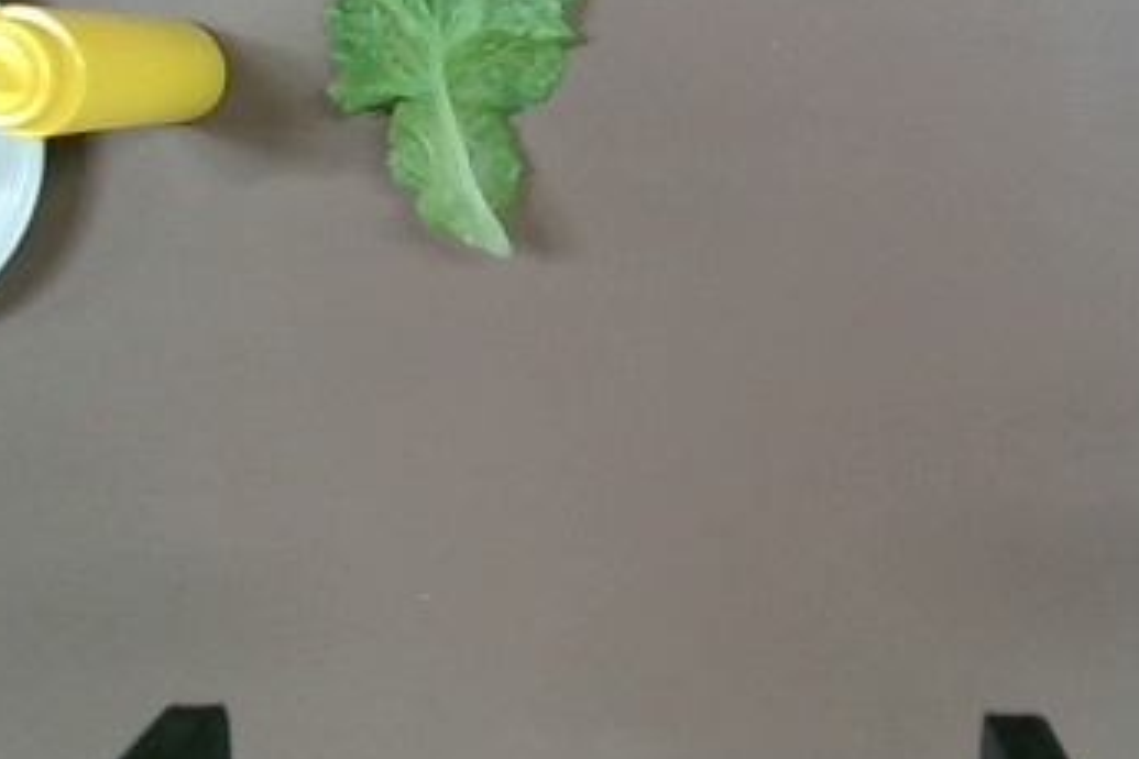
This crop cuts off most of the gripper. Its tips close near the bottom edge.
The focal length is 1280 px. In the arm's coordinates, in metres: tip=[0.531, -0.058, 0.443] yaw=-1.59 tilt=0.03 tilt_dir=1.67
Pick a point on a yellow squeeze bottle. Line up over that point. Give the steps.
Yellow squeeze bottle: at (97, 67)
Spot straight below the gripper: (697, 293)
Error right in the picture ≈ -0.220 m
Error up in the picture ≈ 0.103 m
Picture right, in the arm's axes = (cos(yaw), sin(yaw)) = (cos(-1.59), sin(-1.59)) = (-0.019, -1.000)
Picture up, in the arm's axes = (-sin(yaw), cos(yaw)) = (1.000, -0.019)
Move = error right × picture right + error up × picture up = -0.220 × (-0.019, -1.000) + 0.103 × (1.000, -0.019) = (0.107, 0.218) m
Target = tip + move = (0.531, -0.058) + (0.107, 0.218) = (0.638, 0.160) m
Length of the move = √(0.107² + 0.218²) = 0.243 m
Lined up before moving (within 0.02 m)? 0.243 ≥ 0.02, so no
